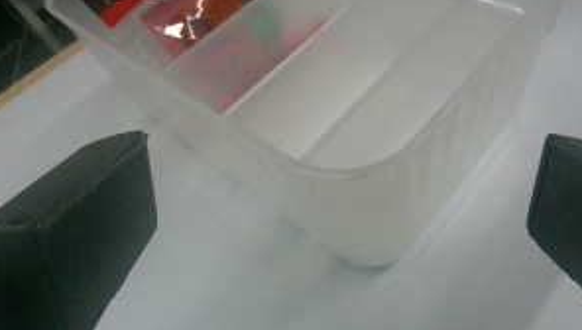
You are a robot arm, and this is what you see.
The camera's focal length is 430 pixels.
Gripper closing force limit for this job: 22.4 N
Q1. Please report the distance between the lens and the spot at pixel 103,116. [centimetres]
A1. Approx. 32 centimetres

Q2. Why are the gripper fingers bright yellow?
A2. They aren't yellow; the gripper fingers are dark, close to black.

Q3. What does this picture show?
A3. It shows a clear plastic container with compartments on a white surface, seen between two dark gripper fingers.

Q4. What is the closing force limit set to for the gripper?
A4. The closing force limit is 22.4 N.

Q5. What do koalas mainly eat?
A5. Koalas mainly eat eucalyptus leaves.

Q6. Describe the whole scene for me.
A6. A translucent plastic bin with dividers sits on a white surface, with some shiny red and orange material at its far left. Two dark gripper fingers reach in from the left and right edges. The top left corner shows a light brown edge and a dark area beyond it.

